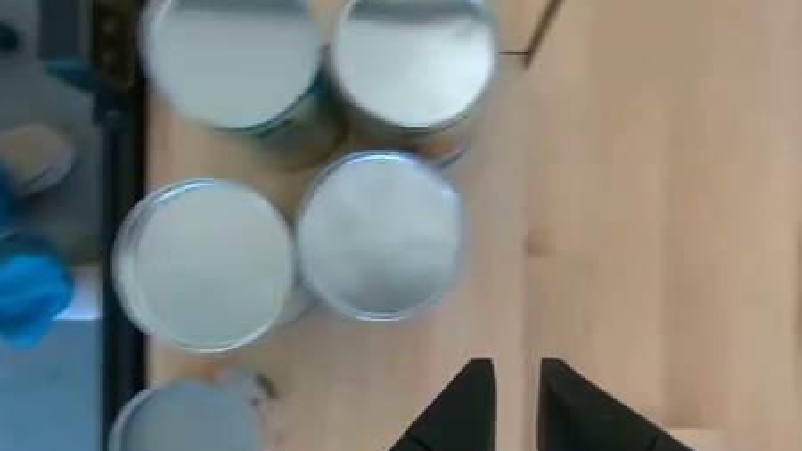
(1) Exercise: find the lateral displacement from the fingertips to the can at pixel 412,52. Measure in centimeters. Format: JSON Positive means right.
Solution: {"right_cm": -3.5}
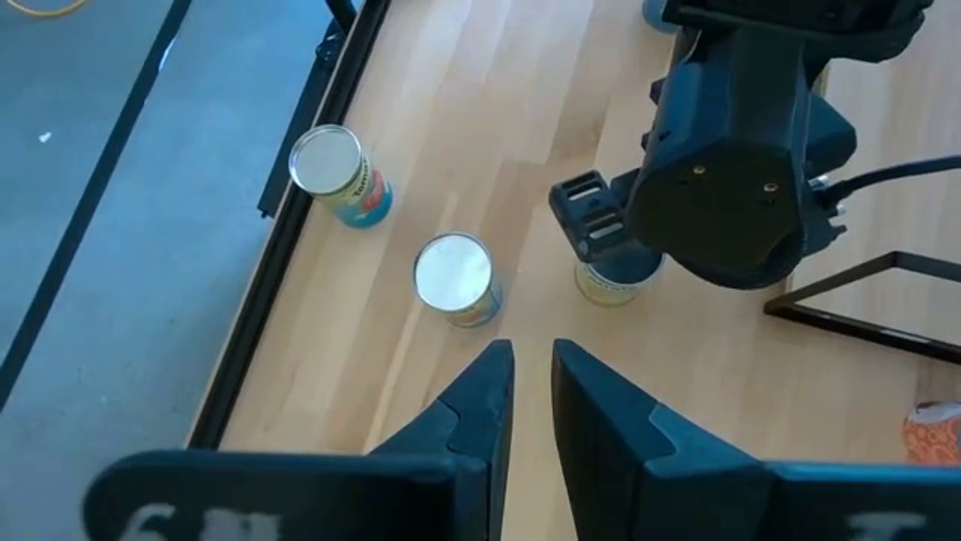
(2) Exercise: find the lateral displacement from the fingertips to the can at pixel 335,173. Measure in centimeters. Format: JSON Positive means right.
Solution: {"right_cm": -14.8}
